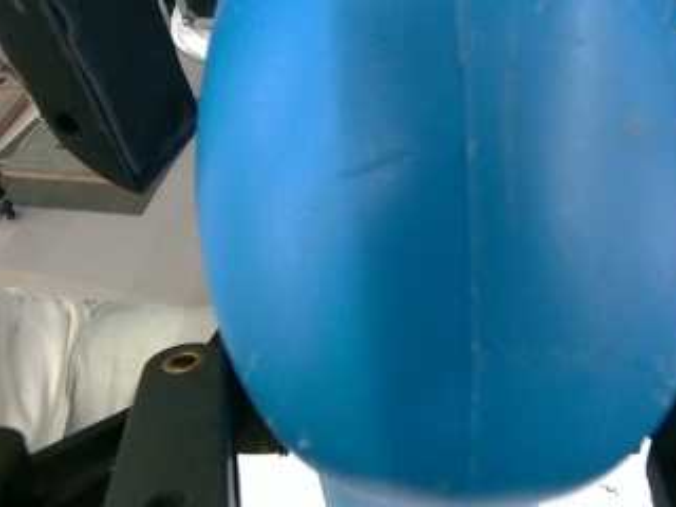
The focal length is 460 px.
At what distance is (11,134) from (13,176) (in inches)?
9.07

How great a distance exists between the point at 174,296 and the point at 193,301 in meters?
0.05

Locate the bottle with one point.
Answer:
(459,231)

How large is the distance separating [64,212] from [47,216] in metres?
0.04

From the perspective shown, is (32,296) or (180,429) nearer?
(180,429)

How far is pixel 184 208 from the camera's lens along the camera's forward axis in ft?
4.18

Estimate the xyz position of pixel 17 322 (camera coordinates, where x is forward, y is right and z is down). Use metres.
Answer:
(0.406, -0.267, 0.058)

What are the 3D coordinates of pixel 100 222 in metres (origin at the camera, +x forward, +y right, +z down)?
(1.267, -0.627, -0.081)

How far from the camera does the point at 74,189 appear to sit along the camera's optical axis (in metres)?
1.37

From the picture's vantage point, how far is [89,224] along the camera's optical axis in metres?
1.27

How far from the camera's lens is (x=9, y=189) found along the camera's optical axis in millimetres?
1389

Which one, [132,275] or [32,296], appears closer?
[32,296]

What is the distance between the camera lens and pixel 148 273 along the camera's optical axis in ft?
3.73

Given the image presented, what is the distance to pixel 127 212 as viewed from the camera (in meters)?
1.29

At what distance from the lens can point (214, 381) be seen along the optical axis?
0.245ft

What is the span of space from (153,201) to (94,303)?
34.82 inches

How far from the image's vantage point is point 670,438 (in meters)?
0.07

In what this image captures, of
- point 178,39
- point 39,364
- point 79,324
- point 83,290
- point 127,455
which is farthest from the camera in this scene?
point 178,39
